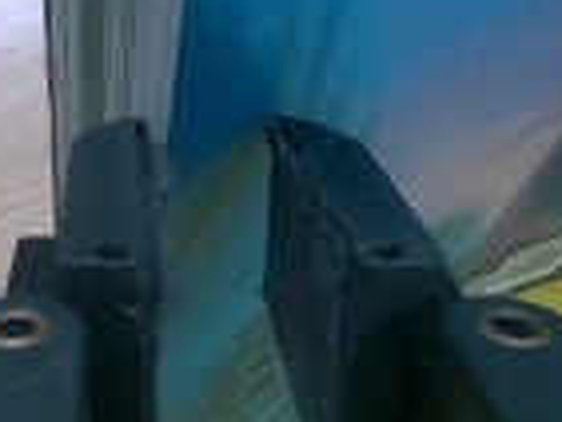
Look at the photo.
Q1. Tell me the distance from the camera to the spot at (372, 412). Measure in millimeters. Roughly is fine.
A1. 81

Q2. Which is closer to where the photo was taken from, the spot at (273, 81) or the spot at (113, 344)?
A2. spot at (113, 344)

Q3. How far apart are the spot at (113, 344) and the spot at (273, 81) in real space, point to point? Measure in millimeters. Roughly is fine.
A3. 38

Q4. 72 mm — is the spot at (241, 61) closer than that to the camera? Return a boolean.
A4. False

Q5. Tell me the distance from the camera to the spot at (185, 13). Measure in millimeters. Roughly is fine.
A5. 82

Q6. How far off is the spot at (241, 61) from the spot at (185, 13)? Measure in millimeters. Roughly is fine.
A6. 12

